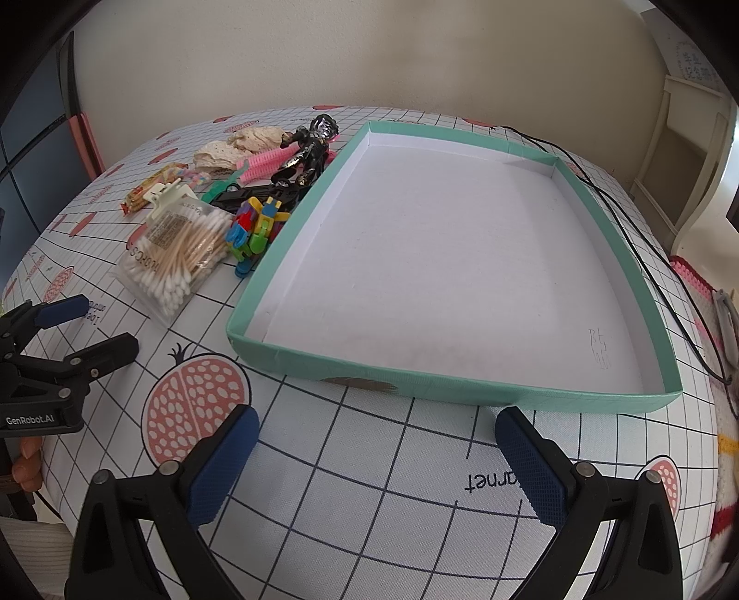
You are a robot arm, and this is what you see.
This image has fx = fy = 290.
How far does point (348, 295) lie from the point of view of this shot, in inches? 6.0in
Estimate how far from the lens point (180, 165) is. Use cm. 25.9cm
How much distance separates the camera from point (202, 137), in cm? 41.1cm
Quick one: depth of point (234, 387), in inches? 4.9in
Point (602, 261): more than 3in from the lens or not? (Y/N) Y
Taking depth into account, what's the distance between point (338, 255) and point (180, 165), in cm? 29.5cm
